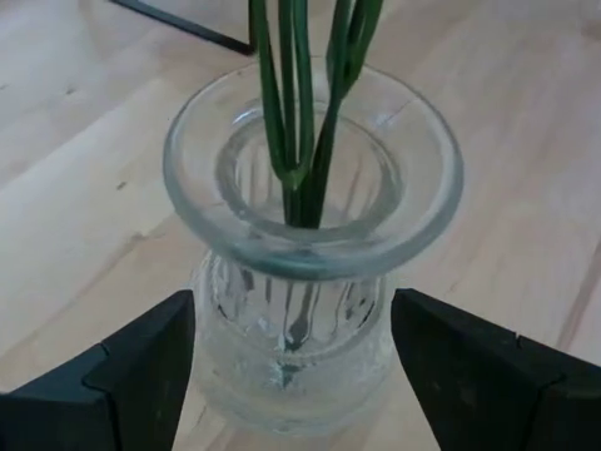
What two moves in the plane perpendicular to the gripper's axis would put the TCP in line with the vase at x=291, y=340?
0.3 in right, 2.1 in down
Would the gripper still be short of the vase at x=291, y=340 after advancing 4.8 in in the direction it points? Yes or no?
no
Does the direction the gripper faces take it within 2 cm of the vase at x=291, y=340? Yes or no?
no
